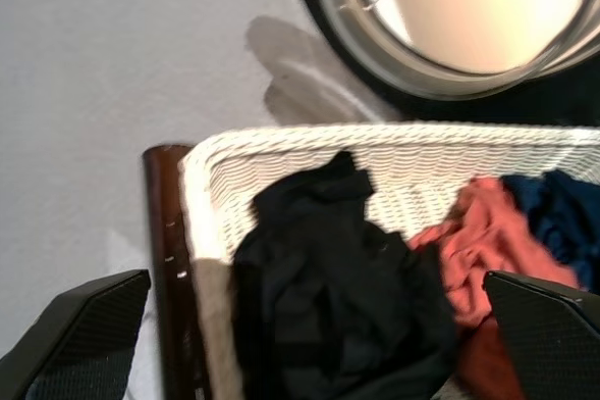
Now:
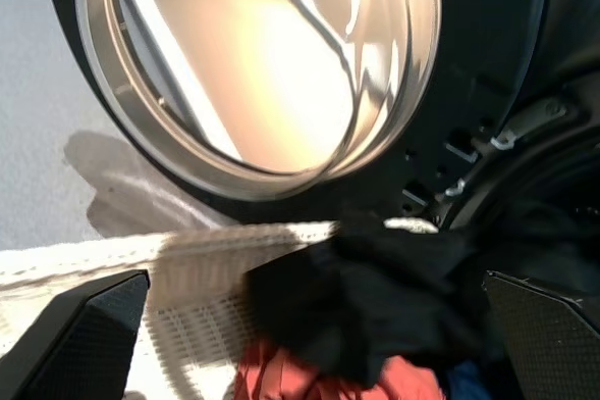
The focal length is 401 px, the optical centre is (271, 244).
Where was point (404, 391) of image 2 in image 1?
hidden
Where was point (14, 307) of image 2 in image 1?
[261, 170]
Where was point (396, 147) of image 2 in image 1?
out of view
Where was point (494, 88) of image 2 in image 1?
out of view
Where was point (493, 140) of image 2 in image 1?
out of view
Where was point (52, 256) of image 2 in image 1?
[293, 135]
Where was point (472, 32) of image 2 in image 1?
out of view
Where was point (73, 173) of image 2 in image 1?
[253, 59]
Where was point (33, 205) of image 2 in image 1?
[221, 88]
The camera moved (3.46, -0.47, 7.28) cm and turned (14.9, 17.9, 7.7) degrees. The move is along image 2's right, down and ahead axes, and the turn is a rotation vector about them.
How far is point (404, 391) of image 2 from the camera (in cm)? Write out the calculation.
Match in image 1: hidden, so can't triangulate
Estimated depth ~ 26.4 cm
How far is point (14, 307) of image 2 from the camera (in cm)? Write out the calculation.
Match in image 1: (261, 170)
Lens distortion: small
Without the rotation = (261, 170) rotated by (-14.9, -17.9, -7.7) degrees = (128, 285)
Parallax in x = 128 - 14 = 114 px
Pixels from centre = 128 - 271 = -143 px
Depth = (focal length * move right - pixels from centre * move ahead) / parallax = (401 * 3.46 - (-143) * 7.28) / 114 = (1387.46 - (-1041.04)) / 114 = 2428.5 / 114 = 21.3 cm
